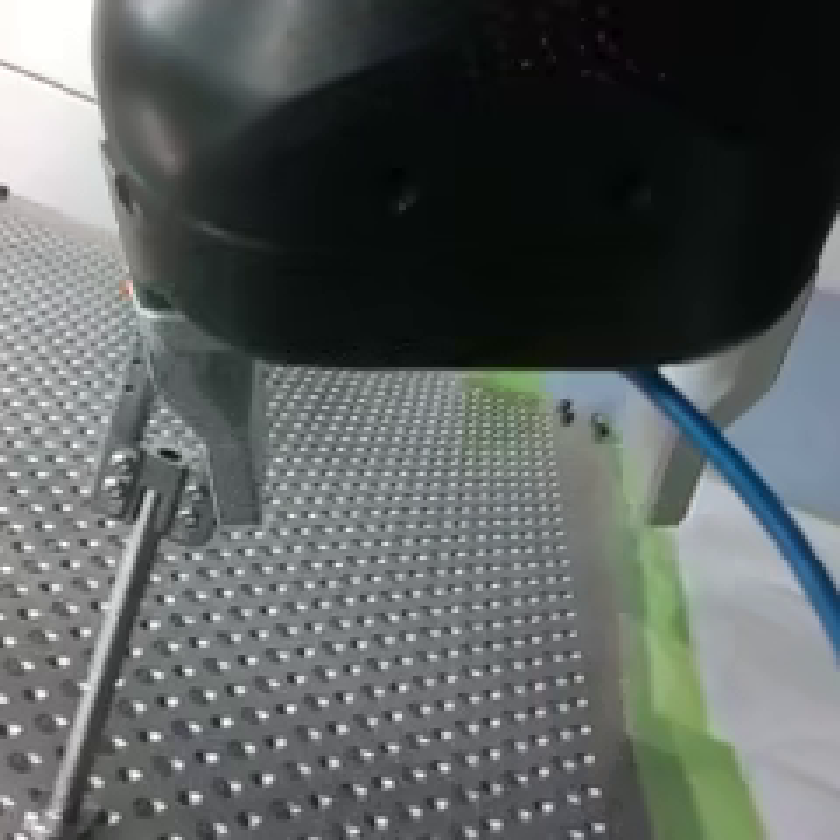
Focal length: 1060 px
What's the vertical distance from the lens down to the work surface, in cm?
about 23.2 cm
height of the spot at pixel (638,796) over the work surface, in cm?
about 0.0 cm
